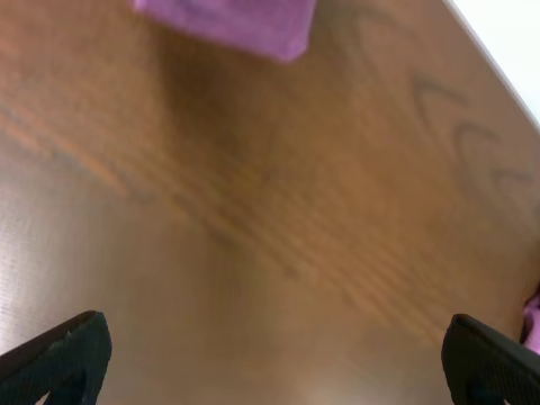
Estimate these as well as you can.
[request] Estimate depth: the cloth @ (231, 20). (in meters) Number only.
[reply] 0.278
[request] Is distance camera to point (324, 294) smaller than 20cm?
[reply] nope
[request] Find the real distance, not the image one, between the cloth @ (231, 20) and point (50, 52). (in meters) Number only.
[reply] 0.128
